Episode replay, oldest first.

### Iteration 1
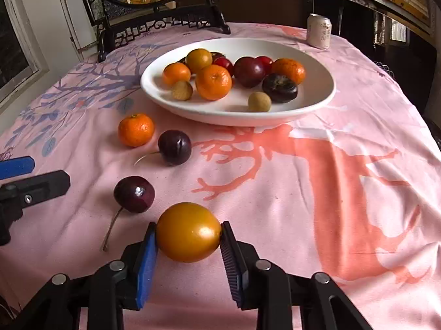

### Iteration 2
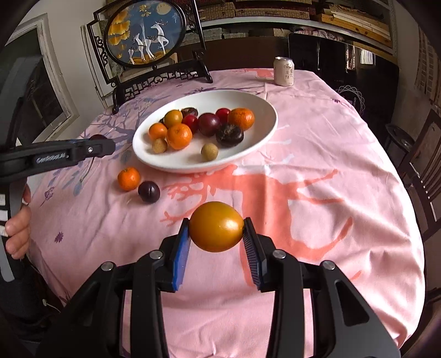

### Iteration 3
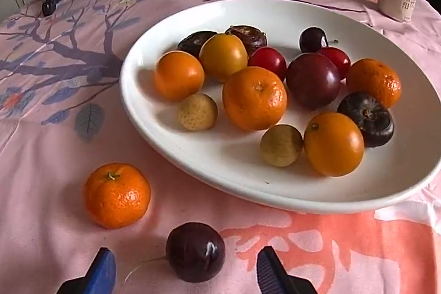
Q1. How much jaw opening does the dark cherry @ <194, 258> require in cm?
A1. Around 2.7 centimeters.

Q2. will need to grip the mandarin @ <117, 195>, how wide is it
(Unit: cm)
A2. Around 3.6 centimeters.

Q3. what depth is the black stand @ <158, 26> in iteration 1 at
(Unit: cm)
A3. Around 48.2 centimeters.

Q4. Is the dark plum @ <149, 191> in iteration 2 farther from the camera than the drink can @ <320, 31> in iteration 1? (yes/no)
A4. No.

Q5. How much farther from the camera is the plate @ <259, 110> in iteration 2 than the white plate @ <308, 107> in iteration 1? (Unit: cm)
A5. 14.4 centimeters.

